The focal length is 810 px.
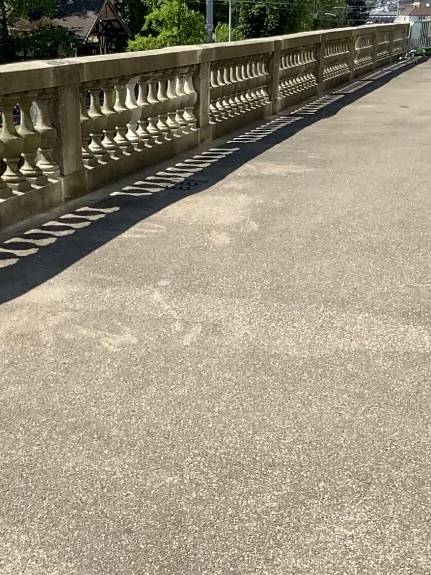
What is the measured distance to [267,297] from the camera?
14.4 feet

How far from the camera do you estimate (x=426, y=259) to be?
5005mm

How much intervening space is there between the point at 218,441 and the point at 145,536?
623 millimetres

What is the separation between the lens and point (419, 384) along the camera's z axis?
134 inches

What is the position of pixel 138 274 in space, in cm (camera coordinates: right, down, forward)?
(-45, -8, 475)

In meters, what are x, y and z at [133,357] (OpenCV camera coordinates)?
(-0.37, 0.32, 3.63)

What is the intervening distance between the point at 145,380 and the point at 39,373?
468mm

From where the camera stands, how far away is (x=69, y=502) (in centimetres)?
256

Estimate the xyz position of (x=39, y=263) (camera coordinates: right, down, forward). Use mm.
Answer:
(-1082, -150, 4962)

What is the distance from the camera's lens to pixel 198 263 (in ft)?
16.3

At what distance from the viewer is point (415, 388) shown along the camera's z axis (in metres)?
3.38

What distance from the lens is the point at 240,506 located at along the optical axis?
101 inches

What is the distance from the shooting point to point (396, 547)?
2.36m

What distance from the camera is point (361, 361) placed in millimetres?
3627
